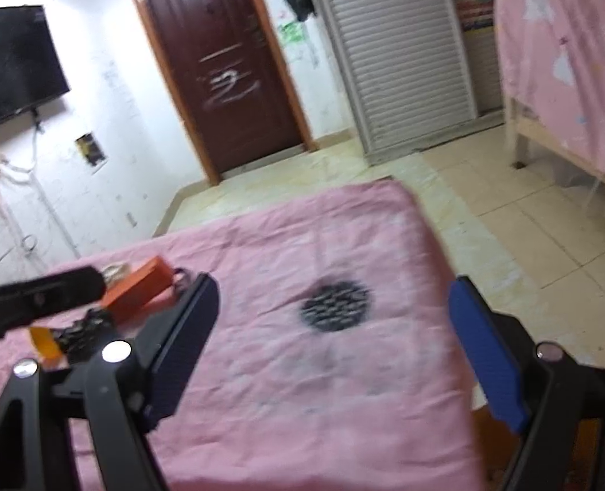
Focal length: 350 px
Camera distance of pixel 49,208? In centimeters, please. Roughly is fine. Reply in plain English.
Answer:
The distance between the lens and pixel 49,208 is 127 cm.
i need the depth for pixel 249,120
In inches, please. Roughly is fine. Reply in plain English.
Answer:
In camera coordinates, pixel 249,120 has a depth of 98 in.
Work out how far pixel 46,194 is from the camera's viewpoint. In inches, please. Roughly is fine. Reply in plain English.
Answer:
Seen from the camera, pixel 46,194 lies at a depth of 50 in.
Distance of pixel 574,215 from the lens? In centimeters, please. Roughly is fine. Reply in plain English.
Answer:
Relative to the camera, pixel 574,215 sits at a depth of 108 cm.
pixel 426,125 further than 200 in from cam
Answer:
No
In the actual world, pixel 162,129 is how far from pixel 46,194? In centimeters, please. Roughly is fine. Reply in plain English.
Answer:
Measured in 3D, the distance from pixel 162,129 to pixel 46,194 is 132 cm.
